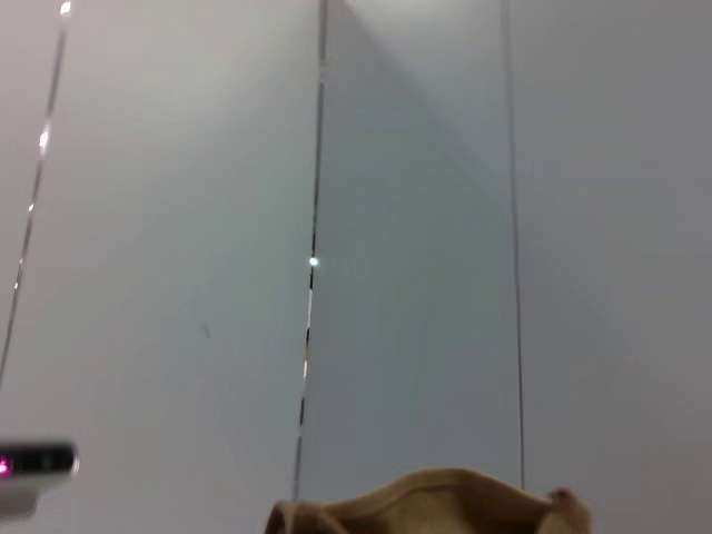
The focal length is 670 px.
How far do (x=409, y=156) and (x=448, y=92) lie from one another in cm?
9.3

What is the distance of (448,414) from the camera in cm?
75.2

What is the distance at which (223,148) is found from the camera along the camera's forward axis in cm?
96.6

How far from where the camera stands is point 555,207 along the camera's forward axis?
690 millimetres

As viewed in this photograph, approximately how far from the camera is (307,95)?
41.83 inches

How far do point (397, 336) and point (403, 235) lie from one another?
130mm

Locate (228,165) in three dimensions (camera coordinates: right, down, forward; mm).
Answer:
(-194, -149, 968)

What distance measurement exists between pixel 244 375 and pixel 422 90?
1.477ft

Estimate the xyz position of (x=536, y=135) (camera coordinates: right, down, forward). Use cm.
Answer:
(18.5, -14.3, 72.3)

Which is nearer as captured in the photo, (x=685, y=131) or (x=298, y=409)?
(x=685, y=131)

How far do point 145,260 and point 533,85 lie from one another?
0.523 meters

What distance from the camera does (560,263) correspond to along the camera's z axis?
67.5 centimetres

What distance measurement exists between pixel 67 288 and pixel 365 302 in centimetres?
36.9

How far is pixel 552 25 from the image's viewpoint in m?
0.728

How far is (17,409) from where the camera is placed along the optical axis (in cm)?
75.6

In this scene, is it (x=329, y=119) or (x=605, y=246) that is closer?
(x=605, y=246)

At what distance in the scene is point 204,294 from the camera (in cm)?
91.6

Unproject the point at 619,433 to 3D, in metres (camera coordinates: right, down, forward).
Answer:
(0.224, 0.145, 0.597)

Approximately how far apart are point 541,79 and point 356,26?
0.360 metres

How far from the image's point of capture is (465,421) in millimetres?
730

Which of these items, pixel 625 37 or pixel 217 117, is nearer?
pixel 625 37
